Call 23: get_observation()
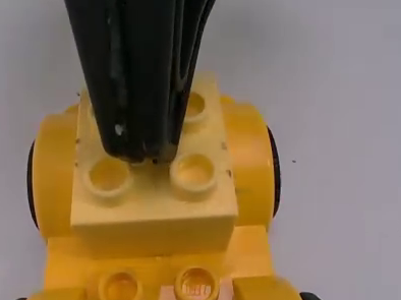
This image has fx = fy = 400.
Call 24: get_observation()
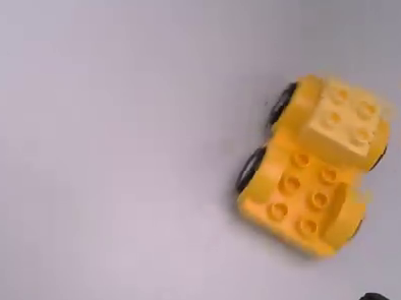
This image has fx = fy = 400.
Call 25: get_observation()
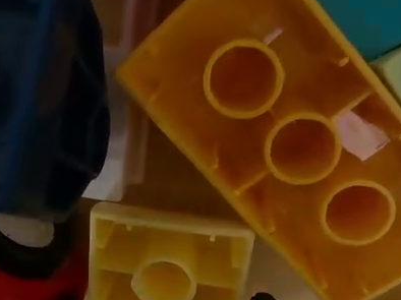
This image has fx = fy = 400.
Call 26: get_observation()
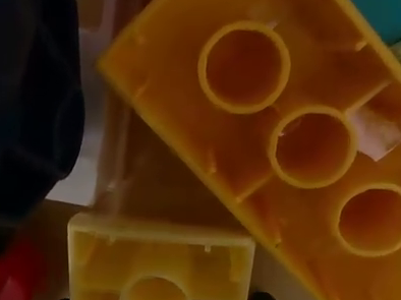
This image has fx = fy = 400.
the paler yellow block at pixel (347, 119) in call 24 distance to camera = 20.5 centimetres
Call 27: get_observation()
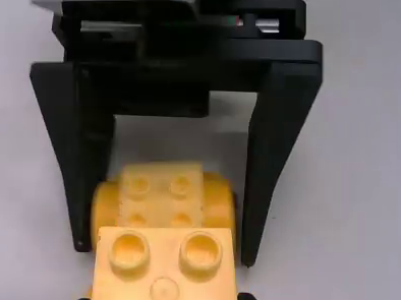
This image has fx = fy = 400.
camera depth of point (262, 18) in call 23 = 17.1 centimetres
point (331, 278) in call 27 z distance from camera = 17.1 centimetres
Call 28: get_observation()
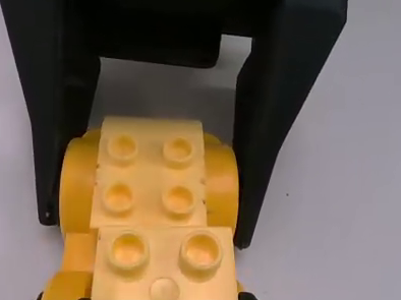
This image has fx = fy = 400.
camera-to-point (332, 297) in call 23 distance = 10.7 centimetres
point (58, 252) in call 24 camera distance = 18.3 centimetres
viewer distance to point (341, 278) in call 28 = 14.4 centimetres
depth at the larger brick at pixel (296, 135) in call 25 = 7.7 centimetres
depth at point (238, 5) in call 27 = 15.5 centimetres
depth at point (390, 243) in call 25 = 7.8 centimetres
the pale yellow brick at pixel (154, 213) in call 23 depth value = 7.4 centimetres
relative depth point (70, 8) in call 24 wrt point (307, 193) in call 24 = 3.9 centimetres
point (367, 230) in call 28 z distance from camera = 15.7 centimetres
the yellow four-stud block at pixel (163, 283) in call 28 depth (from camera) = 8.4 centimetres
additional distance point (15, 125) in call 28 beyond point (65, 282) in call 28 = 6.1 centimetres
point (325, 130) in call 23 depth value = 13.9 centimetres
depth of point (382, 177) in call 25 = 7.6 centimetres
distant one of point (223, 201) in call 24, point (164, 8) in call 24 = point (164, 8) in call 24
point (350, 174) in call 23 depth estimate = 13.0 centimetres
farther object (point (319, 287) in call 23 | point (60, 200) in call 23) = point (319, 287) in call 23
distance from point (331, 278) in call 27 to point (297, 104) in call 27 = 7.7 centimetres
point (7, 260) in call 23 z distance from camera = 10.6 centimetres
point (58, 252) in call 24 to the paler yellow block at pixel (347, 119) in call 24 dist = 15.6 centimetres
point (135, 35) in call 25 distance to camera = 7.8 centimetres
